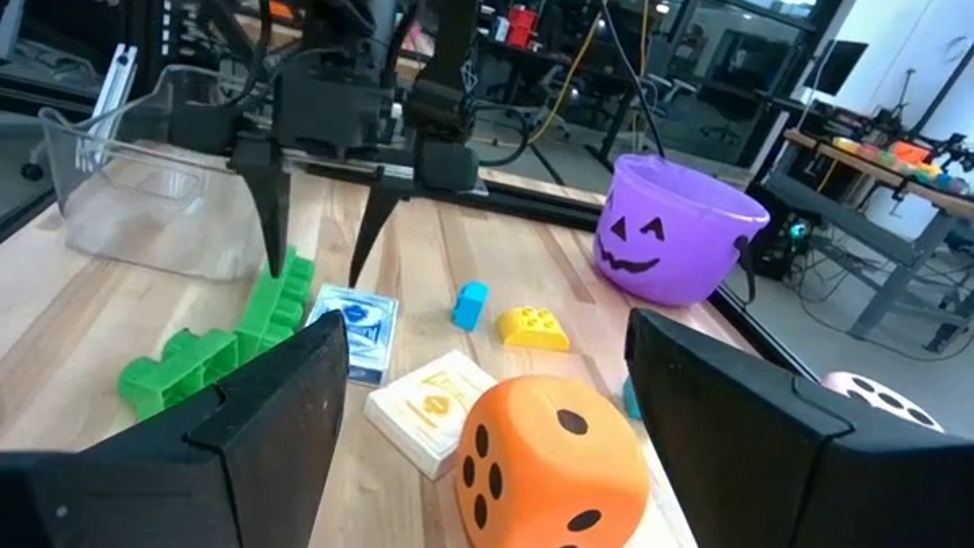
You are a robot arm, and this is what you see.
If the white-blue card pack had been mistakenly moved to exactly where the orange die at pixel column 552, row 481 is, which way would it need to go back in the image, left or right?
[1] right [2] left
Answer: [2]
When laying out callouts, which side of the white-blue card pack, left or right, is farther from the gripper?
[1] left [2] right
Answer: [1]
